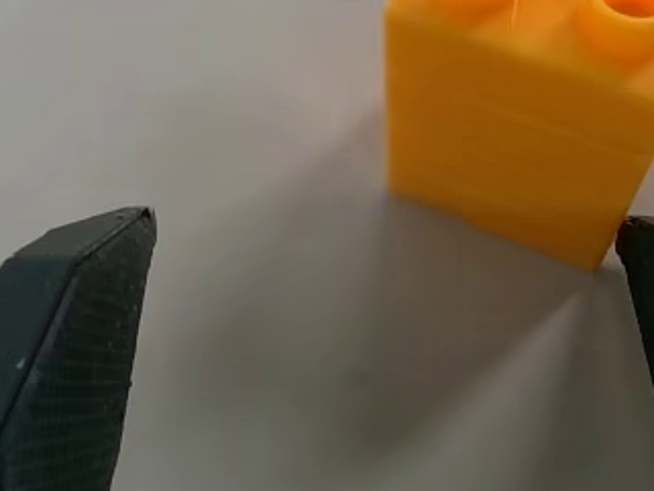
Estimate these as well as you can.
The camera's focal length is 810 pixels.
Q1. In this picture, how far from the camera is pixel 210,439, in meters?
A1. 0.102 m

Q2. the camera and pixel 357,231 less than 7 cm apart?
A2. no

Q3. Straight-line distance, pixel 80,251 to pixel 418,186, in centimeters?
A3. 5.2 cm

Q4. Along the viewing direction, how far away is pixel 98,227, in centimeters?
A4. 9.3 cm

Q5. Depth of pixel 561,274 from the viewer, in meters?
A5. 0.109 m

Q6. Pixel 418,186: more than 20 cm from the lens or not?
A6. no

